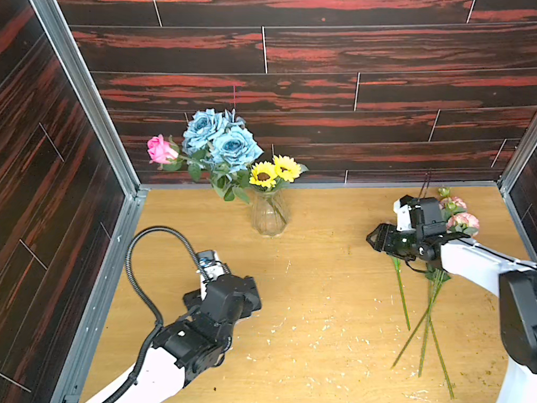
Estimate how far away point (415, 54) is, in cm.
91.5
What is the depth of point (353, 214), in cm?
114.9
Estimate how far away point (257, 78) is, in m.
0.957
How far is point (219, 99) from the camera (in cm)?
100.7
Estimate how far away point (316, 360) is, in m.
0.888
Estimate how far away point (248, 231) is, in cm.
112.7
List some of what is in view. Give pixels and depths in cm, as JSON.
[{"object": "magenta rose", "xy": [160, 151], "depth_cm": 74.4}, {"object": "yellow sunflower large", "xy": [262, 174], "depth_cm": 96.4}, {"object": "yellow sunflower small", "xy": [287, 168], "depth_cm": 96.2}]
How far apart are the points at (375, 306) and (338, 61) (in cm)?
59.9
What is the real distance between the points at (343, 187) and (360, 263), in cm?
29.5
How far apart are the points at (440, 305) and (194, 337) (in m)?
0.640
